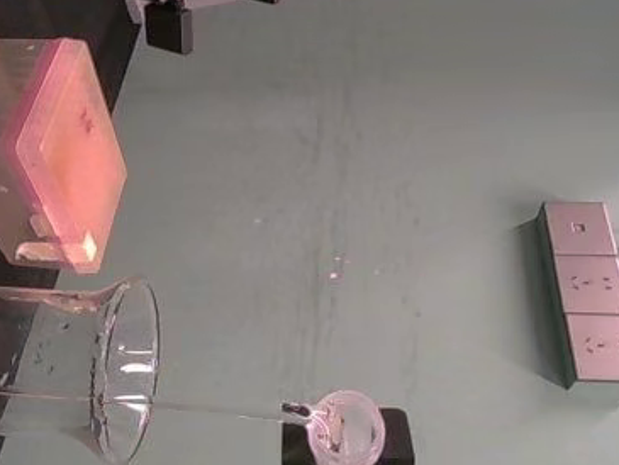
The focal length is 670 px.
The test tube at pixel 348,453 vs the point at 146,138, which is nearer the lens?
The closer one is the test tube at pixel 348,453.

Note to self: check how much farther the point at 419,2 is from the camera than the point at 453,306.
The point at 419,2 is 31.6 centimeters farther back.

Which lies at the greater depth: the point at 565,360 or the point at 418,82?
The point at 418,82 is more distant.

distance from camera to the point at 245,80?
I'd estimate 107.7 centimeters.

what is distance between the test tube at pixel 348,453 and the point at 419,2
Around 114.8 centimeters, point to point.

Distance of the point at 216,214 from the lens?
Its depth is about 93.7 centimeters.

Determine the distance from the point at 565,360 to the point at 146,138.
Approximately 66.3 centimeters.

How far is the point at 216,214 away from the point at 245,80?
That's roughly 26.4 centimeters.

